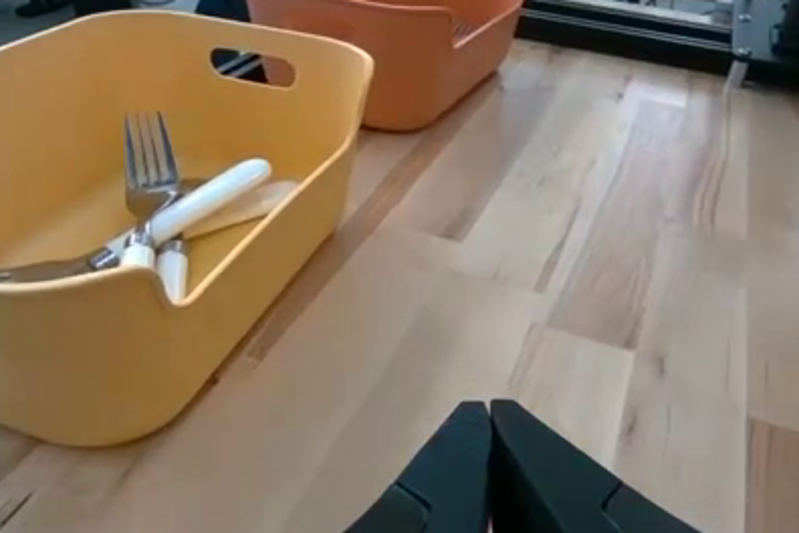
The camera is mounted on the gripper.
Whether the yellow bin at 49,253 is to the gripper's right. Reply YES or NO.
NO.

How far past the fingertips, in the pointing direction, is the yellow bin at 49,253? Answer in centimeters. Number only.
18.6

